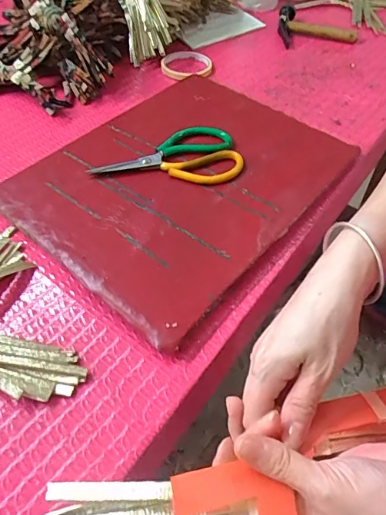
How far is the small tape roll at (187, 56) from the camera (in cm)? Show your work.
Opposite edges: (161, 68), (212, 61)
True size ~ 9.0 cm
Size in pixels = sqrt((212 - 161)**2 + (68 - 61)**2) = 51 px
Focal length ~ 430 px
Depth = focal length * true size / size in pixels = 430 * 9.0 / 51 = 75.9 cm
